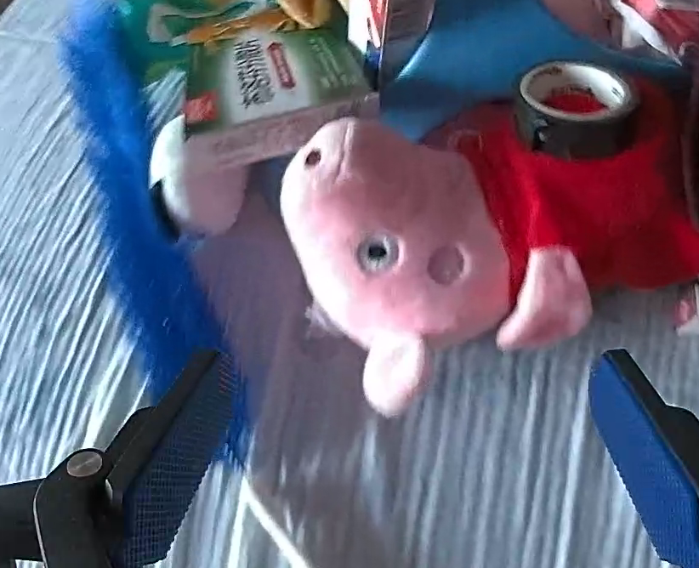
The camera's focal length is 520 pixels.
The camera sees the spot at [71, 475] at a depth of 0.076 m.
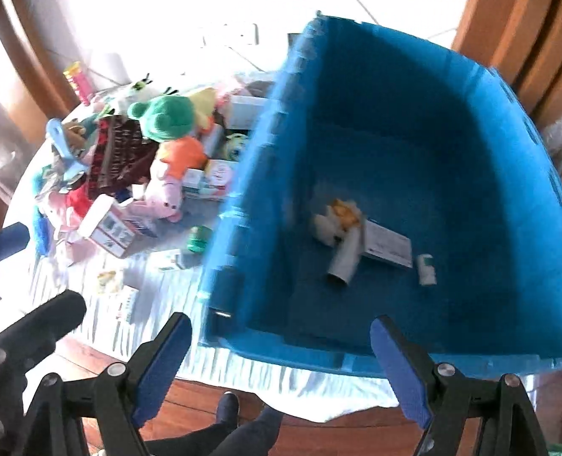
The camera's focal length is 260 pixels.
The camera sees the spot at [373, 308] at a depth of 0.426 m.
